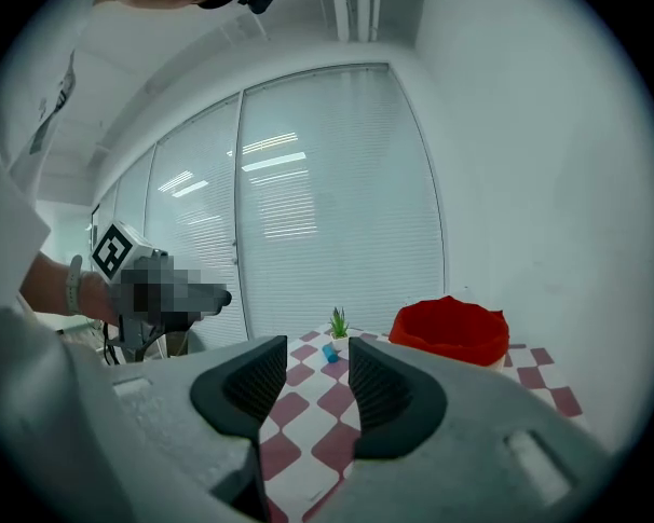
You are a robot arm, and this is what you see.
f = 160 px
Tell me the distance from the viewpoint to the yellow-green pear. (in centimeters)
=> No yellow-green pear visible
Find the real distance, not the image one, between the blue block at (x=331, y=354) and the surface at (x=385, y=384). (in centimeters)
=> 43.2
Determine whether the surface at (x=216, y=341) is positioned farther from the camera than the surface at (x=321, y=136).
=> Yes
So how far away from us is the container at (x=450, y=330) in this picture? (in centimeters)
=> 27.3
